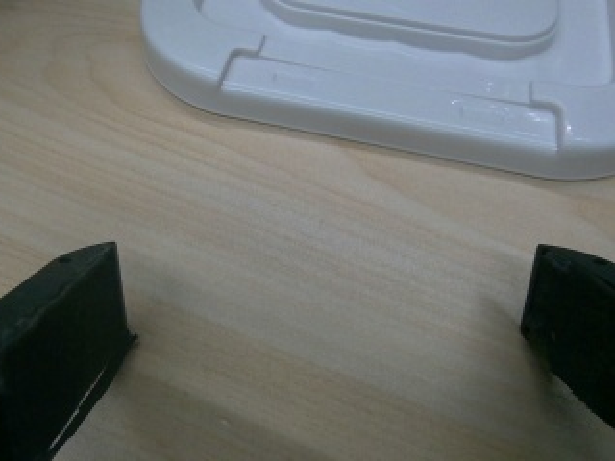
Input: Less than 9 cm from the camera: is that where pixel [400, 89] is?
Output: nope
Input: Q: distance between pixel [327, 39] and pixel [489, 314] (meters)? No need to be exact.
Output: 0.09 m
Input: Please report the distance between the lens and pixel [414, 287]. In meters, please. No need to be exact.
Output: 0.10 m
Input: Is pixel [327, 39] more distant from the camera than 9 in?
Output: nope
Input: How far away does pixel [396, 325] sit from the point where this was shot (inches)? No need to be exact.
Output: 4 in
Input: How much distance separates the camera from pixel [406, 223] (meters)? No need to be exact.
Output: 0.11 m
